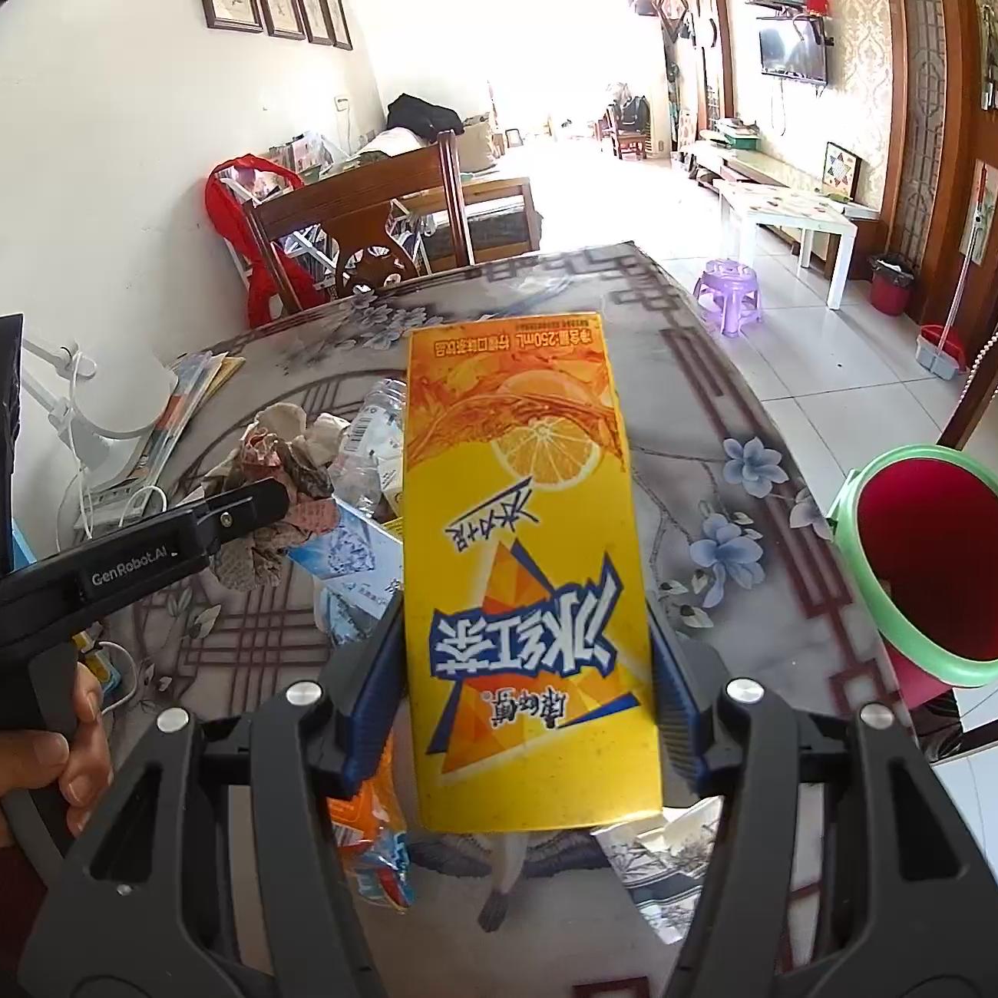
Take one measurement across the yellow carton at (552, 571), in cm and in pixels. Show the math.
Actual size ≈ 5.3 cm
Edge pixels: (405, 584), (640, 564)
Apparent size = √((640 - 405)² + (584 - 564)²) = 236 px
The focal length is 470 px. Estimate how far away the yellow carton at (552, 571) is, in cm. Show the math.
Distance = focal length · actual size / apparent size = 470 · 5.3 / 236 = 10.6 cm
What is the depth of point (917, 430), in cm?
124.5
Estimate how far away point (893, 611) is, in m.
0.26
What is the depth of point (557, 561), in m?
0.10
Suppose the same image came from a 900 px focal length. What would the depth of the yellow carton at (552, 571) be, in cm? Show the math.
Distance = focal length · actual size / apparent size = 900 · 5.3 / 236 = 20.2 cm
